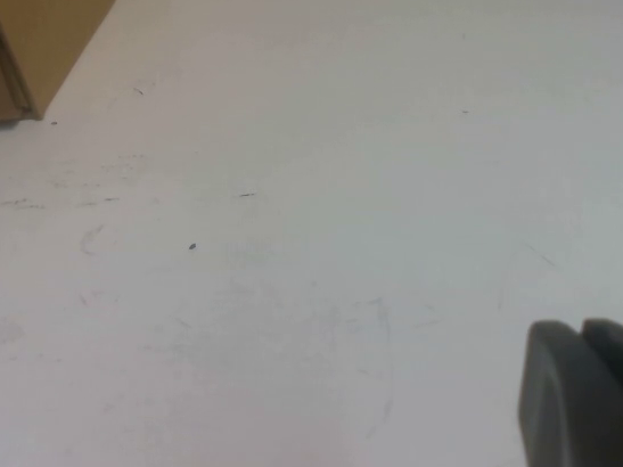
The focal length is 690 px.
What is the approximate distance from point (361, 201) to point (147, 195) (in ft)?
0.404

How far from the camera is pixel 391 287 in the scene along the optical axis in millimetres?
316

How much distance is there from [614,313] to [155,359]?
19.5 centimetres

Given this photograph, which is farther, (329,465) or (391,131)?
(391,131)

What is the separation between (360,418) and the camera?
10.36 inches

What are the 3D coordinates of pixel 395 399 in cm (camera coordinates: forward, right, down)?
(26.8, 3.3, 6.5)

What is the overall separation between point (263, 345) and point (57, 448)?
3.54 inches

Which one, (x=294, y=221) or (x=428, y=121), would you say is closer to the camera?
(x=294, y=221)

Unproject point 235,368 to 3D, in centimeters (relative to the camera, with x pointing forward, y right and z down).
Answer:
(28.9, -3.2, 5.7)

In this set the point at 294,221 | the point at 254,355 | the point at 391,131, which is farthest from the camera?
the point at 391,131

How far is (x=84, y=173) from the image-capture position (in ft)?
1.373

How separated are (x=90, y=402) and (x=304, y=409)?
89 millimetres

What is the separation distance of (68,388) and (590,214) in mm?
255

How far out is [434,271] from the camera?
1.052 ft

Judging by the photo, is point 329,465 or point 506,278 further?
point 506,278

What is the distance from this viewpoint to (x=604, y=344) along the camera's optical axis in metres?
0.098

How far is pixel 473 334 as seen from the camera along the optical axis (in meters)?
0.289

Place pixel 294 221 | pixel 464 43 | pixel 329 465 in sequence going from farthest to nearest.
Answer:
1. pixel 464 43
2. pixel 294 221
3. pixel 329 465

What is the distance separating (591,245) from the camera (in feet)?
1.061

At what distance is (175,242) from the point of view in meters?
0.358

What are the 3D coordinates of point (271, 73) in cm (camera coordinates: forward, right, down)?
(49.5, -2.9, -11.5)

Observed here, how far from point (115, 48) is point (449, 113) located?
11.17 inches

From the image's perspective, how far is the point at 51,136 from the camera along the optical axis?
1.500 feet
